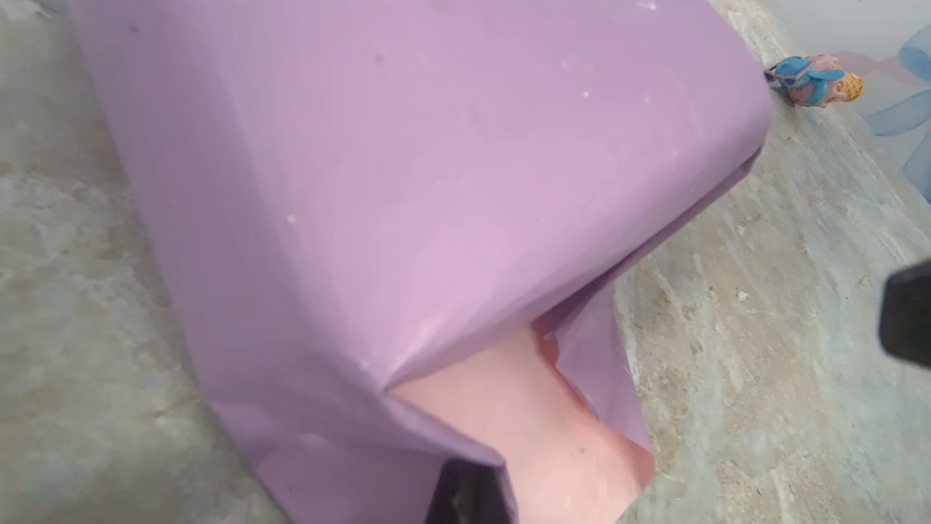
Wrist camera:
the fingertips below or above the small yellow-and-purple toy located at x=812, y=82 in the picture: below
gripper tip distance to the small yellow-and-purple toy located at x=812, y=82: 414 millimetres
